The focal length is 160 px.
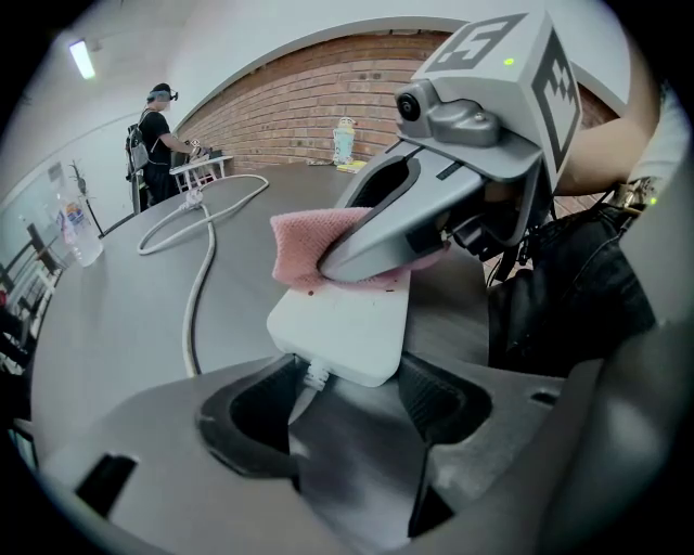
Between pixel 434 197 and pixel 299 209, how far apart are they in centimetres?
25.3

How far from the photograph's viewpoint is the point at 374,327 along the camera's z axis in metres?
0.10

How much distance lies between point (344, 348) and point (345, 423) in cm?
4.9

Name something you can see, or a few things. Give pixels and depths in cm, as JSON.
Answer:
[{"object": "flat white plastic power strip", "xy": [342, 325], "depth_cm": 9.6}]

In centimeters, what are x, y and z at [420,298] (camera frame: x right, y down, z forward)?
(7.3, 2.4, 15.7)

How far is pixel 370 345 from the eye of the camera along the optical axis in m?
0.09

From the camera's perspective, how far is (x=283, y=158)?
3.200 ft

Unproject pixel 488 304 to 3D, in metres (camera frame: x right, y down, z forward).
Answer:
(0.168, 0.035, 0.159)

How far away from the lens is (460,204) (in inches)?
3.03

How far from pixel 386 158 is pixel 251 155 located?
5.359ft

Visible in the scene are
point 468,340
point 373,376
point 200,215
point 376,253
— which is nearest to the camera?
point 373,376

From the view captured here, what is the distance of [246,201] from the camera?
30.3cm

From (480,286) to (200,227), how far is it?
0.44 m

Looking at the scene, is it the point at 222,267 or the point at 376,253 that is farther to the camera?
the point at 222,267

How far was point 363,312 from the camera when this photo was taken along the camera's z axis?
10.4 centimetres

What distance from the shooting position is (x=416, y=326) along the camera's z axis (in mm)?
134

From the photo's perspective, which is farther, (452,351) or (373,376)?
(452,351)

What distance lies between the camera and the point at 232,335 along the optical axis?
109mm
